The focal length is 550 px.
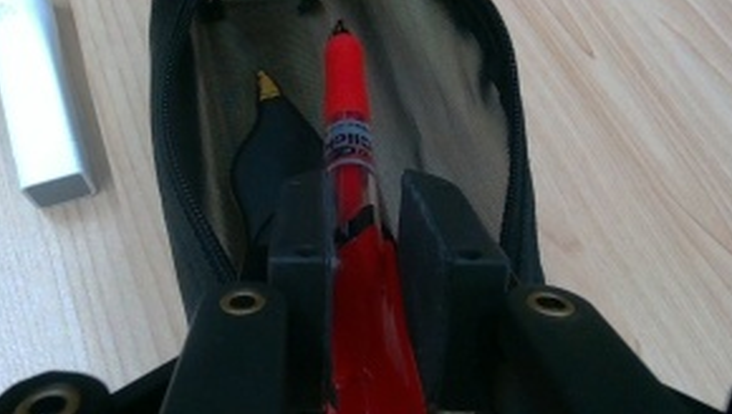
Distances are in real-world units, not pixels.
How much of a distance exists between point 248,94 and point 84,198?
0.228 ft

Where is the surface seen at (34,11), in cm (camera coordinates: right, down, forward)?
(-11.4, -6.8, 17.6)

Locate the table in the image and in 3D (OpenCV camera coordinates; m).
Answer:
[660, 82], at (0.128, -0.055, 0.253)

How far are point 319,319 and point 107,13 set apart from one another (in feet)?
0.610

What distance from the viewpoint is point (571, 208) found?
217 millimetres

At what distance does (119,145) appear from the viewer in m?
0.188

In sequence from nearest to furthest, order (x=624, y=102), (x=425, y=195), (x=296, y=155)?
1. (x=425, y=195)
2. (x=296, y=155)
3. (x=624, y=102)

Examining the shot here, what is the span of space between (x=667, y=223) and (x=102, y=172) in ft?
0.695

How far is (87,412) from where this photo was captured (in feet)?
0.185

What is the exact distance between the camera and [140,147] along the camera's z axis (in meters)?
0.189

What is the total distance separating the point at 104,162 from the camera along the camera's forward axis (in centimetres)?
18.4

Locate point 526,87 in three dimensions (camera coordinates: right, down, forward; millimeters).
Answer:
(66, -50, 236)

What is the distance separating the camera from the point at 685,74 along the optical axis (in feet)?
0.847

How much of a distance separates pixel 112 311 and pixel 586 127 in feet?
0.638

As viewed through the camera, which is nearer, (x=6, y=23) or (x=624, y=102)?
(x=6, y=23)

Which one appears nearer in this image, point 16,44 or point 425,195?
point 425,195

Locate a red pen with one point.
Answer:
(357,271)

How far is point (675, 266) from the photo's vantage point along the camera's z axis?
216 mm

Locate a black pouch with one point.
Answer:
(193, 145)

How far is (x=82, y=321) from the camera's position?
0.533ft
